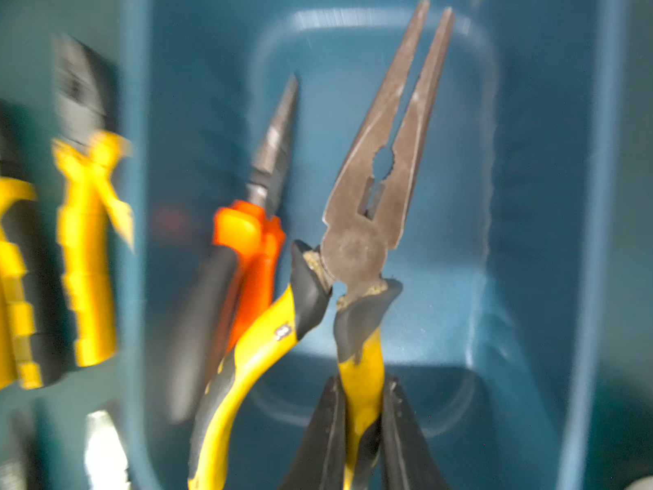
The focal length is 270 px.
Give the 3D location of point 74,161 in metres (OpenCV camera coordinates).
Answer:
(-0.140, -0.044, 0.170)

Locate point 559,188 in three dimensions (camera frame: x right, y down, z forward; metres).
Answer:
(0.089, -0.020, 0.095)

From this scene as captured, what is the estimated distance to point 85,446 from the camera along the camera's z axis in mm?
202

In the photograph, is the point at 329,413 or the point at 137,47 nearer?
the point at 329,413

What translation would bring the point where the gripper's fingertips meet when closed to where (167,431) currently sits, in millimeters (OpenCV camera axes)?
(-74, 21, 23)

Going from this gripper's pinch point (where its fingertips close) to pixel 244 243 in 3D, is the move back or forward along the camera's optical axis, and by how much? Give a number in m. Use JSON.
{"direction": "forward", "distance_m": 0.033}

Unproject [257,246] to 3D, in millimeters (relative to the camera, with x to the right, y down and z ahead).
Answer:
(-31, 0, 132)

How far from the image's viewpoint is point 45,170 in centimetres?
19.8

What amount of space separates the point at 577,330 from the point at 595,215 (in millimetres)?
36

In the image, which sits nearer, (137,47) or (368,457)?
(368,457)

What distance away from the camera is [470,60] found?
14.0 centimetres

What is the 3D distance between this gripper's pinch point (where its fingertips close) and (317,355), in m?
0.078

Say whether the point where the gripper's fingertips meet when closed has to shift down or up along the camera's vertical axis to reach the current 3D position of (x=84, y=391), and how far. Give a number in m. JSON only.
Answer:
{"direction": "down", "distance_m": 0.041}

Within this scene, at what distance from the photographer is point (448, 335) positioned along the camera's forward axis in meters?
0.152

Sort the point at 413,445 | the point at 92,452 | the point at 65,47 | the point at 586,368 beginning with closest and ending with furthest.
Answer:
1. the point at 413,445
2. the point at 586,368
3. the point at 65,47
4. the point at 92,452

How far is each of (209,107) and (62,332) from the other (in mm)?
177

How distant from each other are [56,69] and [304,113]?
0.550 ft

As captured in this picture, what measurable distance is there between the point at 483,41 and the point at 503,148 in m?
0.055

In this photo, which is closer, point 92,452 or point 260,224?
point 260,224

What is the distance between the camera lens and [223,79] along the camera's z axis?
142mm

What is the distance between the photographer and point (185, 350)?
0.119 meters

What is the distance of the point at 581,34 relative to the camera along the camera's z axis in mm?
89

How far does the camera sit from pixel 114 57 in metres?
0.186

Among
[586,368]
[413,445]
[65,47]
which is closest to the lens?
[413,445]

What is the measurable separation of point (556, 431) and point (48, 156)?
304 mm

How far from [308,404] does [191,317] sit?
0.307ft

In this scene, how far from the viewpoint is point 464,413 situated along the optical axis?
0.488 ft
